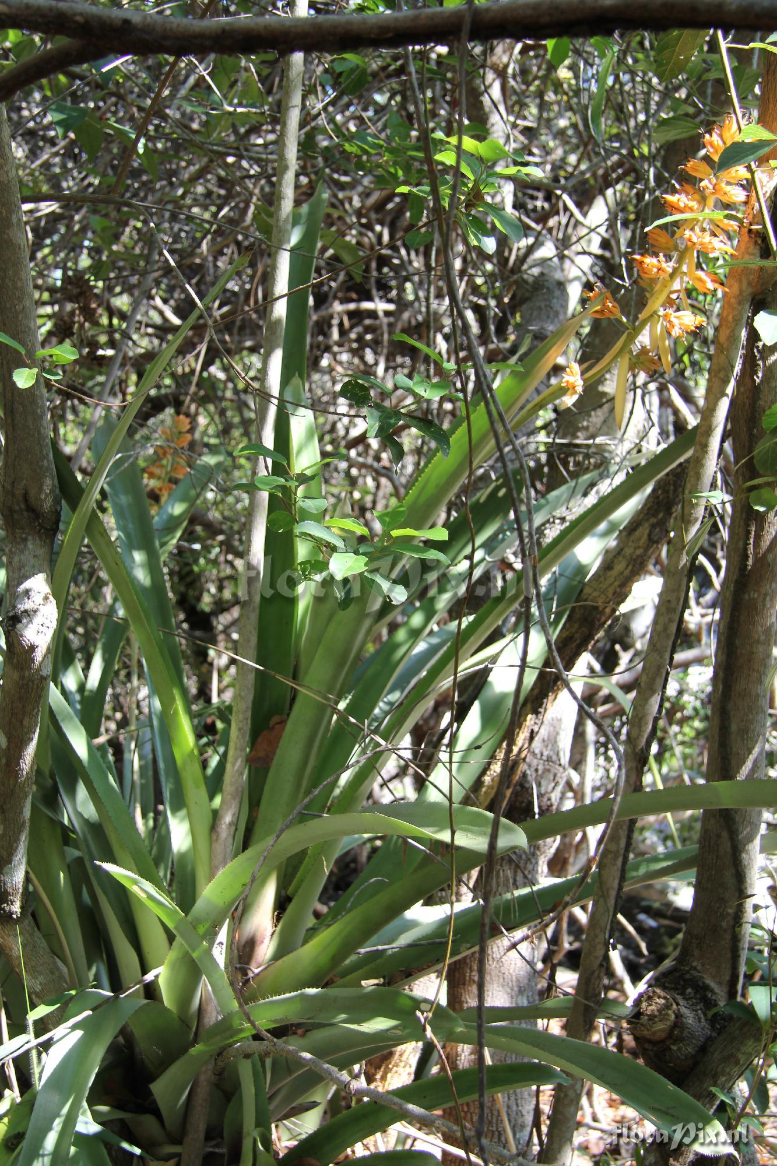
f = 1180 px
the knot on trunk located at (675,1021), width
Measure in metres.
Something like 0.11 meters.
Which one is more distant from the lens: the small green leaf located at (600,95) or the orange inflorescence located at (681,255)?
The small green leaf, it's more distant.
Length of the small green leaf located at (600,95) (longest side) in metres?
Best guess, 0.12 meters.
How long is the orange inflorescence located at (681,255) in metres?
Somewhere around 0.32 meters.
